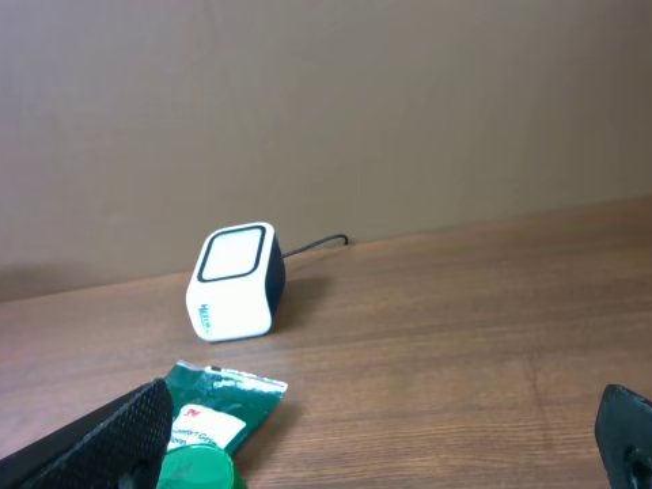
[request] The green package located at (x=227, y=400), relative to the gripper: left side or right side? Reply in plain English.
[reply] For alignment with the green package located at (x=227, y=400), the direction of travel is left.
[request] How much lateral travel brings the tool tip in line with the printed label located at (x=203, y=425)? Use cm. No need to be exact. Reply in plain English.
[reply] The left-right offset of the printed label located at (x=203, y=425) with respect to the end effector is 14 centimetres to the left.
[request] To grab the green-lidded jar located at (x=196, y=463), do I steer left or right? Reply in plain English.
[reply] The green-lidded jar located at (x=196, y=463) is positioned to the gripper's left.
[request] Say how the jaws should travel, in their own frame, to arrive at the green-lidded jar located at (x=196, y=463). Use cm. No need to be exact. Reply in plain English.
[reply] The fingertips will meet the green-lidded jar located at (x=196, y=463) after a gripper-frame move of 10 centimetres to the left, 13 centimetres down and 9 centimetres forward.
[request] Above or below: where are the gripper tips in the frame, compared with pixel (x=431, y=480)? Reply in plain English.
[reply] The gripper tips appear above pixel (x=431, y=480) in the frame.
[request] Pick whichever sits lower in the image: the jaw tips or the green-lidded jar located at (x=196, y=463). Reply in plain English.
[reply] The green-lidded jar located at (x=196, y=463) is lower in the image.
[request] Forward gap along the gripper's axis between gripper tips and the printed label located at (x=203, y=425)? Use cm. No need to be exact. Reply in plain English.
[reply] The fingertips would draw level with the printed label located at (x=203, y=425) after a forward move of 17 centimetres.
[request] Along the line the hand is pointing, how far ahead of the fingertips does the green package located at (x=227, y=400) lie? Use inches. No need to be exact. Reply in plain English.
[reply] The forward offset of the green package located at (x=227, y=400) from the gripper's fingertips along the gripper's axis is 8 inches.
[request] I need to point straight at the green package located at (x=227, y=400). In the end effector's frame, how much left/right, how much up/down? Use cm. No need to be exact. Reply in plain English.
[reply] The alignment correction needed for the green package located at (x=227, y=400) in the gripper's own frame is 13 centimetres to the left and 19 centimetres down.
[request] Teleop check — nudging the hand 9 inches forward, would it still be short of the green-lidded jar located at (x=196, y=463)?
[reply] Nope.
